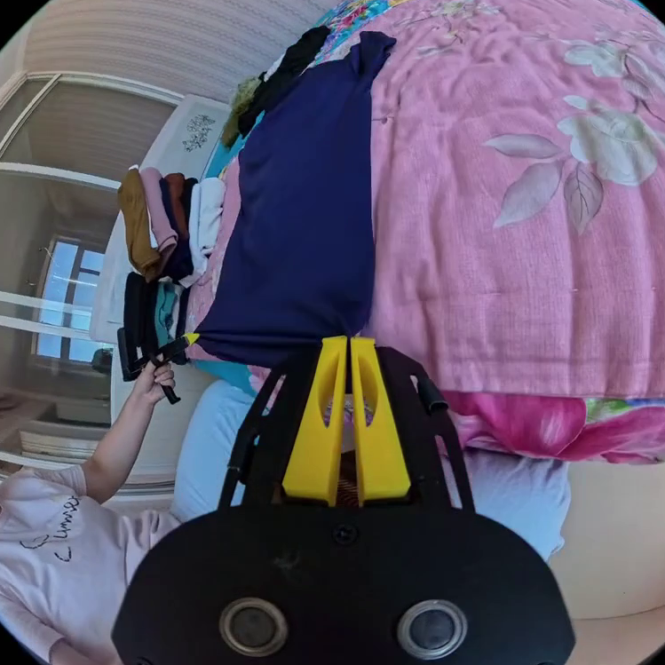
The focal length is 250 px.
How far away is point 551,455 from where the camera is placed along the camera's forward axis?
0.124 metres

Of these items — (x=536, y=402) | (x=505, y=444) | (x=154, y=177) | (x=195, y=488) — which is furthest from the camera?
(x=154, y=177)

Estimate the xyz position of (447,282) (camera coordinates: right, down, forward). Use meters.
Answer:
(0.075, -0.033, 0.152)

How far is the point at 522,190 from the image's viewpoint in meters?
0.118

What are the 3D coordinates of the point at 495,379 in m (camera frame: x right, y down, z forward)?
(0.102, 0.029, 0.135)

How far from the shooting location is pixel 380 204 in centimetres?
21.1

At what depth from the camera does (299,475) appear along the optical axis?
0.202ft

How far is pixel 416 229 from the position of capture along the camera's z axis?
173mm

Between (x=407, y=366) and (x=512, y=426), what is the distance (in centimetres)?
11.2

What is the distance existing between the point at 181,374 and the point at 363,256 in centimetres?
160.4

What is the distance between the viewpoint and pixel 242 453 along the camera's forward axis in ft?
0.224

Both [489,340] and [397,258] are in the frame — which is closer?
[489,340]

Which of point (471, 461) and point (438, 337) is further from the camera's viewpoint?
point (471, 461)

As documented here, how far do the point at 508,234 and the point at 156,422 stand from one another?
6.049 feet

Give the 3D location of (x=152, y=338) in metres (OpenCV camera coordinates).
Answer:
(-0.698, 0.020, 0.826)

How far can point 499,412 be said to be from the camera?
139 mm

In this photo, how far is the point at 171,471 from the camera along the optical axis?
1.399 metres

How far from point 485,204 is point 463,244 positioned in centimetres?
3.3

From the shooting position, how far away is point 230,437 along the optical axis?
49.9cm

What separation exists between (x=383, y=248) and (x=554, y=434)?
0.620 ft

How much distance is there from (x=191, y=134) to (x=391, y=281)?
2034 millimetres

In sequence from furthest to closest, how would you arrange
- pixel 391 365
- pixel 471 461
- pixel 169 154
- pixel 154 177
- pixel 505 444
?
pixel 169 154
pixel 154 177
pixel 471 461
pixel 505 444
pixel 391 365

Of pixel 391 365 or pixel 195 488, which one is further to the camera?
pixel 195 488
